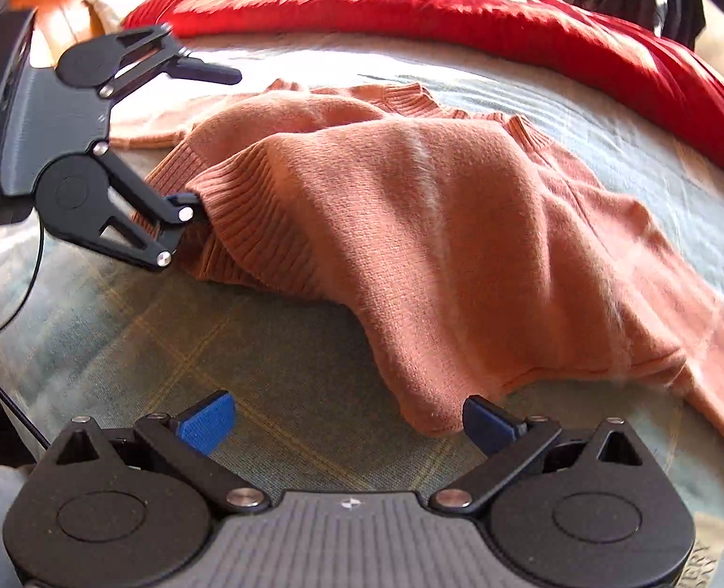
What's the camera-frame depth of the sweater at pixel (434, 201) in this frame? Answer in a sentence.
From the viewpoint of this photo, the sweater at pixel (434, 201) is 0.168 m away.
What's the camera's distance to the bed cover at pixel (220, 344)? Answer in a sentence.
The estimated depth of the bed cover at pixel (220, 344) from the camera is 0.225 m.
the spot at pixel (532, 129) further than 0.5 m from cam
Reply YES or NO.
NO
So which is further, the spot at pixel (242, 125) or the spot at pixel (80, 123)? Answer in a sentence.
Depth comparison of the spot at pixel (242, 125) and the spot at pixel (80, 123): the farther is the spot at pixel (242, 125).
